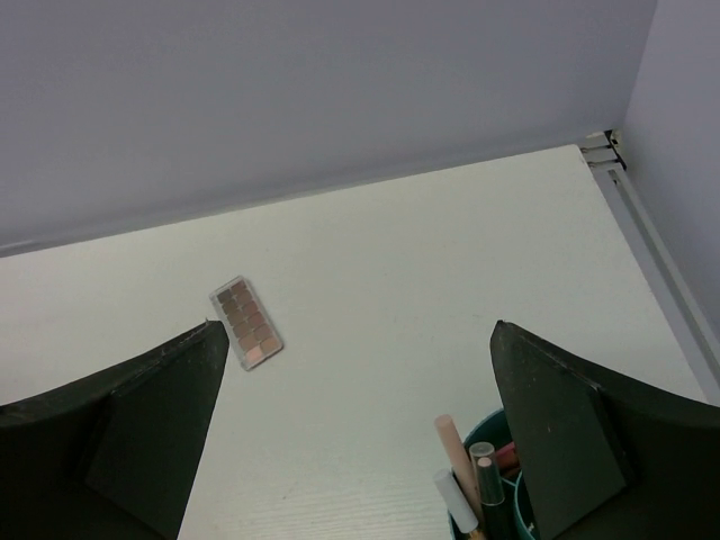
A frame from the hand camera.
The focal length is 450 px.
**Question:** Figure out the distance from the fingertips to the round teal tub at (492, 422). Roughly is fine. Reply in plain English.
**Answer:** The gap from the gripper tips to the round teal tub at (492, 422) is around 9 inches.

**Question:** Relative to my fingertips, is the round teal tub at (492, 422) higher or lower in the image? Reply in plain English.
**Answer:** In the image, the round teal tub at (492, 422) appears lower than the fingertips.

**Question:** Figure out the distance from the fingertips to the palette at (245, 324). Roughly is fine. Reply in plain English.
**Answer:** The gap from the gripper tips to the palette at (245, 324) is around 17 inches.

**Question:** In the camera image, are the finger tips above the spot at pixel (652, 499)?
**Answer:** Yes.

